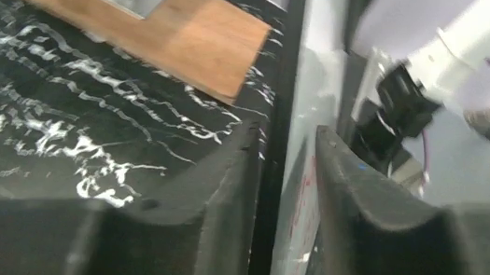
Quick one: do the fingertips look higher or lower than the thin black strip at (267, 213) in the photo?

Higher.

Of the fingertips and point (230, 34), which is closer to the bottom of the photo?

The fingertips.

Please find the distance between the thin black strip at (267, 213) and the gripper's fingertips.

50 mm.

